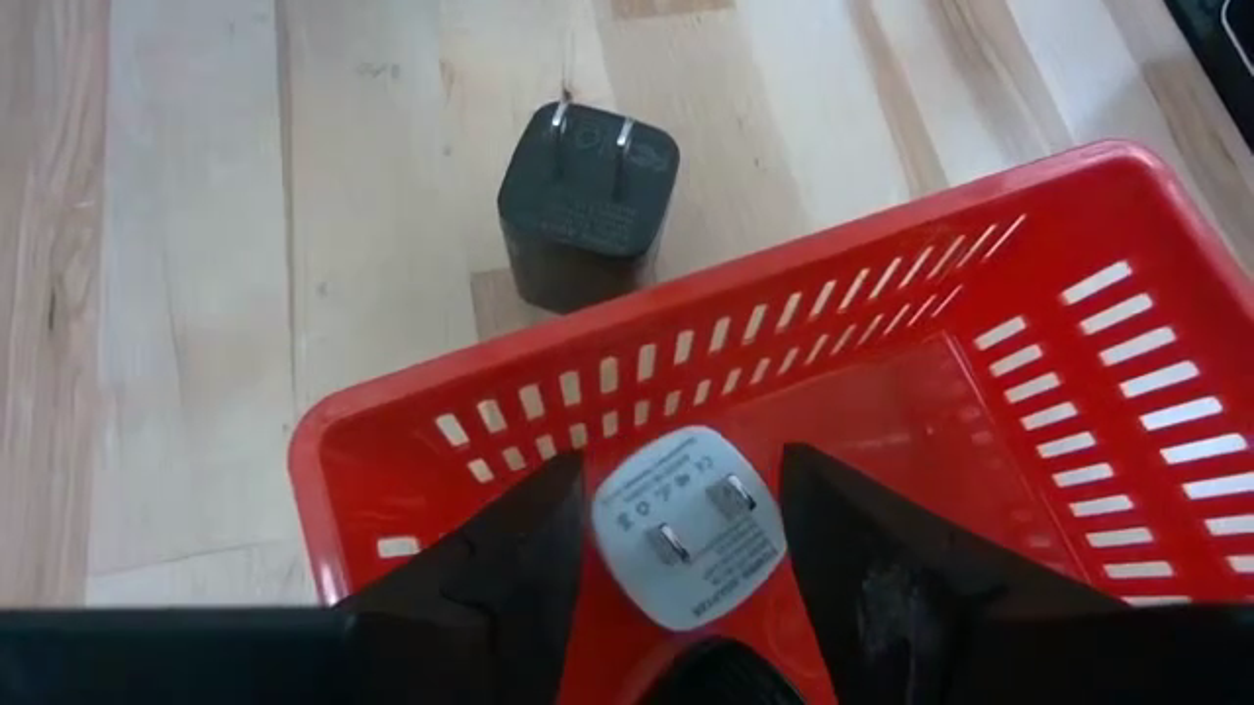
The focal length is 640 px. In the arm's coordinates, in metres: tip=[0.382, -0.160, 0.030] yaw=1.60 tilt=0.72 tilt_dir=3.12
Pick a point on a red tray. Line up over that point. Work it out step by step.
Red tray: pixel (1098, 373)
Going straight down, the gripper lands at: (669, 502)
Gap right in the picture: about 0.086 m
Gap up in the picture: about 0.023 m
Picture right, in the arm's axes = (cos(yaw), sin(yaw)) = (cos(1.60), sin(1.60)) = (-0.029, 1.000)
Picture up, in the arm's axes = (-sin(yaw), cos(yaw)) = (-1.000, -0.029)
Move = gap right * picture right + gap up * picture up = 0.086 * (-0.029, 1.000) + 0.023 * (-1.000, -0.029) = (-0.025, 0.085) m
Goal = tip + move = (0.382, -0.160) + (-0.025, 0.085) = (0.357, -0.075) m
Length of the move = sqrt((-0.025)^2 + 0.085^2) = 0.089 m
Lined up before the move (within 0.02 m)? 0.089 >= 0.02, so no
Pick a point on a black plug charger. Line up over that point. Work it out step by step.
Black plug charger: pixel (582, 206)
Going straight down, the gripper lands at: (669, 502)
Gap right in the picture: about -0.020 m
Gap up in the picture: about 0.051 m
Picture right, in the arm's axes = (cos(yaw), sin(yaw)) = (cos(1.60), sin(1.60)) = (-0.029, 1.000)
Picture up, in the arm's axes = (-sin(yaw), cos(yaw)) = (-1.000, -0.029)
Move = gap right * picture right + gap up * picture up = -0.020 * (-0.029, 1.000) + 0.051 * (-1.000, -0.029) = (-0.050, -0.021) m
Goal = tip + move = (0.382, -0.160) + (-0.050, -0.021) = (0.332, -0.181) m
Length of the move = sqrt((-0.050)^2 + (-0.021)^2) = 0.054 m
Lined up before the move (within 0.02 m)? 0.054 >= 0.02, so no
